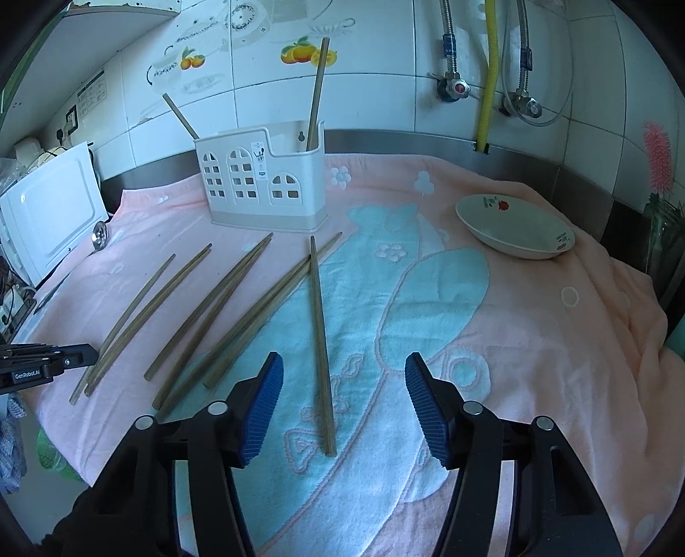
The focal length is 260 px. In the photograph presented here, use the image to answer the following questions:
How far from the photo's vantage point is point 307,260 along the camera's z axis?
28.4cm

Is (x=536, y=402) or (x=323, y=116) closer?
(x=536, y=402)

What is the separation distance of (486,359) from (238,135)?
0.36m

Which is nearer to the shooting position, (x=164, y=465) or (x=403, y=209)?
(x=164, y=465)

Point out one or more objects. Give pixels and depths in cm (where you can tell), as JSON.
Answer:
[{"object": "shallow flowered dish", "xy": [517, 231], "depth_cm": 32.1}, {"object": "white utensil holder", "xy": [261, 193], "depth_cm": 31.7}, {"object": "white board", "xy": [51, 214]}, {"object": "pink towel", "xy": [535, 300], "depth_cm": 21.9}]

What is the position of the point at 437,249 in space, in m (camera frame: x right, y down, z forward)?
(0.115, -0.050, 0.299)

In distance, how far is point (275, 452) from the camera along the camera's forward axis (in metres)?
0.14

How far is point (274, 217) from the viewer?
336 millimetres

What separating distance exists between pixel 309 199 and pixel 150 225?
13.66 inches

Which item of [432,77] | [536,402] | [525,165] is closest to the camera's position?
[536,402]

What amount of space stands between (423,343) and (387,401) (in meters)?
0.06

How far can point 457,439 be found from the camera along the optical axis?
2.51 inches

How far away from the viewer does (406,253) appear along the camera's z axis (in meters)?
0.29

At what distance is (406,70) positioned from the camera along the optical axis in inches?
12.45

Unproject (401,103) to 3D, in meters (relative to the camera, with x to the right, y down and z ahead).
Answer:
(0.102, -0.321, 0.359)

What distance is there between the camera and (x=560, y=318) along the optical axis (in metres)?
0.20

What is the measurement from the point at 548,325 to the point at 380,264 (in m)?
0.19

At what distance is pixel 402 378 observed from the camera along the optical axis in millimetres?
174
